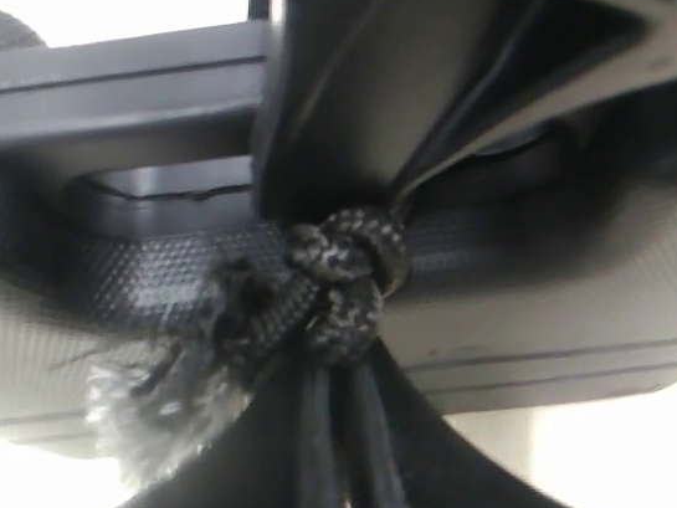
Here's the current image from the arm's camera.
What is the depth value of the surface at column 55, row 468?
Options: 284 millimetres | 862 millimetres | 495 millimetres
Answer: 284 millimetres
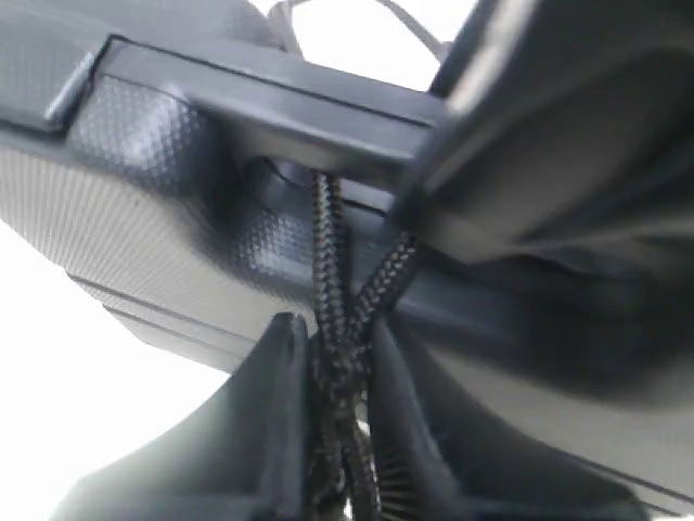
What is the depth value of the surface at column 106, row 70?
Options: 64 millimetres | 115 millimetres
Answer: 115 millimetres
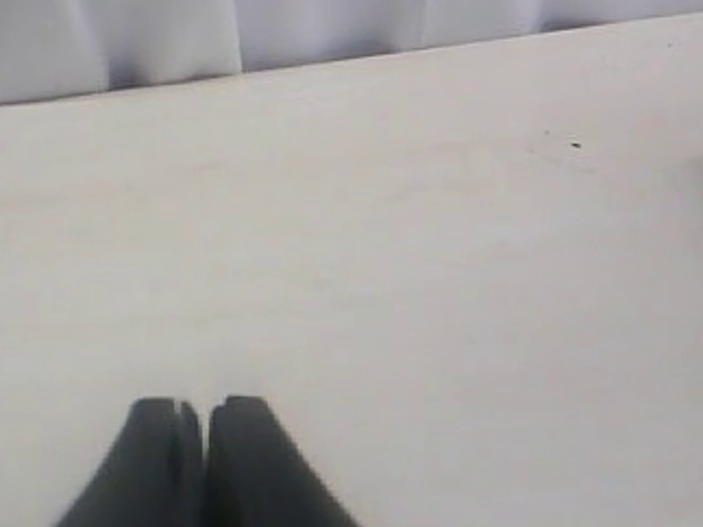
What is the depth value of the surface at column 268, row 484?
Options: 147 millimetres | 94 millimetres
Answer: 94 millimetres
